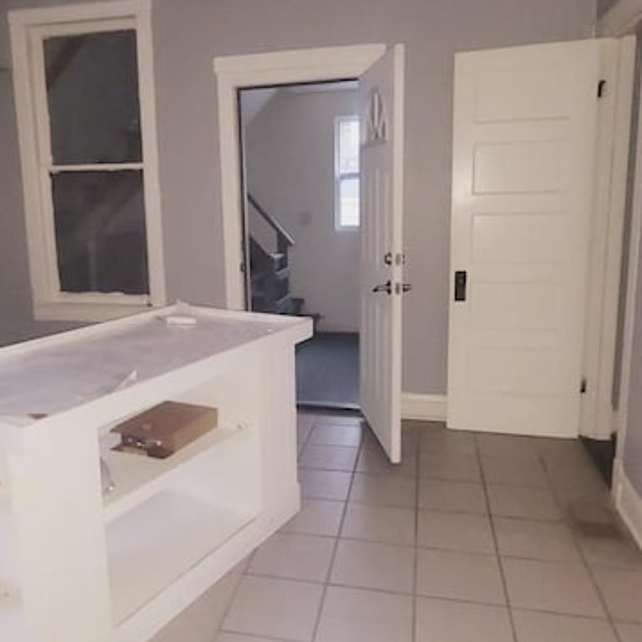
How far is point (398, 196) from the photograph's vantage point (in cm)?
273

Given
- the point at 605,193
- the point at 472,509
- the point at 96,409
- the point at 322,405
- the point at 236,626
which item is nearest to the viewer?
the point at 96,409

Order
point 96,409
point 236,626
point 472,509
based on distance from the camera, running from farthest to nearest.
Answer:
point 472,509 > point 236,626 > point 96,409

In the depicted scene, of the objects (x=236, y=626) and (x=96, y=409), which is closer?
(x=96, y=409)

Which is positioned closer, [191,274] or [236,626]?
[236,626]

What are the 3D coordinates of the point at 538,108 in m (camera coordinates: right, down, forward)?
(1.03, -1.02, 3.08)

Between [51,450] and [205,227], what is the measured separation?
93.4 inches

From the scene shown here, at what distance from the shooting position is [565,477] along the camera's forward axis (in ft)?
9.73

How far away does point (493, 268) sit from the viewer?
3.29 meters

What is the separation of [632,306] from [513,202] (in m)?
0.85

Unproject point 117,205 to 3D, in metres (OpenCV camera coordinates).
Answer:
(-1.32, -0.74, 3.86)

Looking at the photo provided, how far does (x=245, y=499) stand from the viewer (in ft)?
7.72

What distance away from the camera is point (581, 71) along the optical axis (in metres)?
3.03

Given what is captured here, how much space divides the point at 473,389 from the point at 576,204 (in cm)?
106

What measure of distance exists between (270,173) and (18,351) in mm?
4176

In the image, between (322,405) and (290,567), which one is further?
(322,405)

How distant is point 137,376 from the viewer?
1.71 m

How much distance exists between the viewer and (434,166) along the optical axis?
338 cm

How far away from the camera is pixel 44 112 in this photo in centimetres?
368

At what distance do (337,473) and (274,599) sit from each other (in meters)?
0.95

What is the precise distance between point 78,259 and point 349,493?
2371 mm

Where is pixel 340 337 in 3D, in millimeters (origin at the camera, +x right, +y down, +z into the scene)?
(156, 139, 5746)

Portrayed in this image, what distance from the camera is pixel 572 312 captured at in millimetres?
3281
